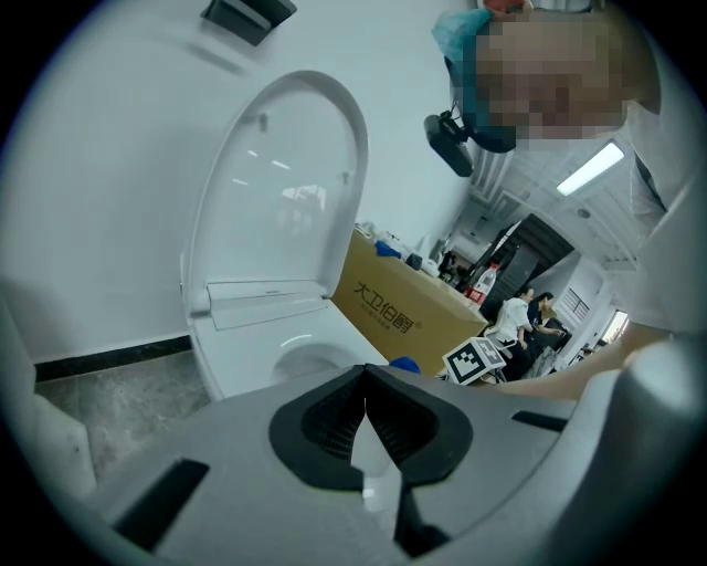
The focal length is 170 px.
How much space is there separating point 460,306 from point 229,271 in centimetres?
76.5

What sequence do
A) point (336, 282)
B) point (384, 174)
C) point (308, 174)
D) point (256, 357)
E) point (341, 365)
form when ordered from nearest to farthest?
point (256, 357) < point (308, 174) < point (341, 365) < point (336, 282) < point (384, 174)

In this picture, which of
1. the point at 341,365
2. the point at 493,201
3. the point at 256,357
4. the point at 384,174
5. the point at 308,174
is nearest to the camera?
the point at 256,357

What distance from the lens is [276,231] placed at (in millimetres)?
346

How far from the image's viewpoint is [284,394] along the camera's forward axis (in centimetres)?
7.3

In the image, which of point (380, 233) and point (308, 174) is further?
point (380, 233)

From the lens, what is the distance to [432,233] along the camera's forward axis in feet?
7.818

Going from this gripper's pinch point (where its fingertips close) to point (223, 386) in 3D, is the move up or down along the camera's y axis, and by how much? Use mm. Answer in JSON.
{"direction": "down", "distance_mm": 92}

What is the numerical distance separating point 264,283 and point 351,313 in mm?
577

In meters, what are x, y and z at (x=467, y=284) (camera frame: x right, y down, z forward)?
(2.727, -0.020, 3.689)

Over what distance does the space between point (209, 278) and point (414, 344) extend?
77.6cm

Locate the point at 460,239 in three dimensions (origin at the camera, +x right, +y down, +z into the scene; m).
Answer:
(2.808, -1.261, 4.065)

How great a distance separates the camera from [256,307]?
336 millimetres

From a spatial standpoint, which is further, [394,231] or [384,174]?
[394,231]

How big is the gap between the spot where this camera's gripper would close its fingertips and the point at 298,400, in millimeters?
55

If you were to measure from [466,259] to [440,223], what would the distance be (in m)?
2.502

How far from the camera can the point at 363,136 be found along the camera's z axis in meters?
0.356

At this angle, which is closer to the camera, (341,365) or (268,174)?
(268,174)

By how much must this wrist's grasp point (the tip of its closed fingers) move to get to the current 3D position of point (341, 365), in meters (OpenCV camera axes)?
(-0.050, 0.167, 0.325)

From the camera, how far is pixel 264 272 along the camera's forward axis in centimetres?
36.5

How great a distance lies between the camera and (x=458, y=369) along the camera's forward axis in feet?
0.786

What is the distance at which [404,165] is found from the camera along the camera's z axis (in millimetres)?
856

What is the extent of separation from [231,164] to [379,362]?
1.727 ft

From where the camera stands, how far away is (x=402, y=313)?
2.444 feet

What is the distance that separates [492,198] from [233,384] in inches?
165.47

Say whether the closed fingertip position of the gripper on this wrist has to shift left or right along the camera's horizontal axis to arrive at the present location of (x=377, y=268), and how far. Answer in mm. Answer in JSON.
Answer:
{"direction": "right", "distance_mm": 88}

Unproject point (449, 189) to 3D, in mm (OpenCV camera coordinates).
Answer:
(1131, -1182, 1744)
